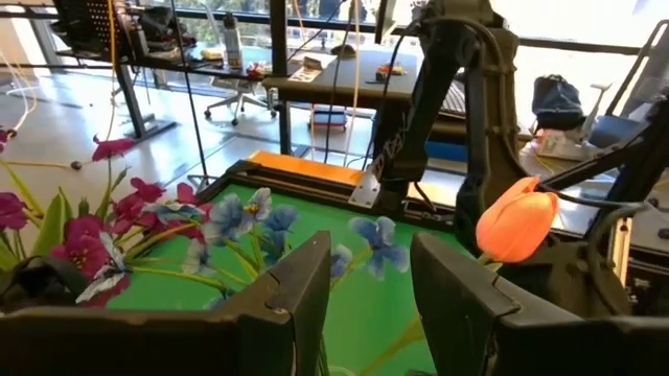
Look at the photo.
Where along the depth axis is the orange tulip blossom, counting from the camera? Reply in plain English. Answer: Estimated at 0.17 meters.
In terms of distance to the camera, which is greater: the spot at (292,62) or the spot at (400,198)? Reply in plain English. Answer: The spot at (292,62) is further.
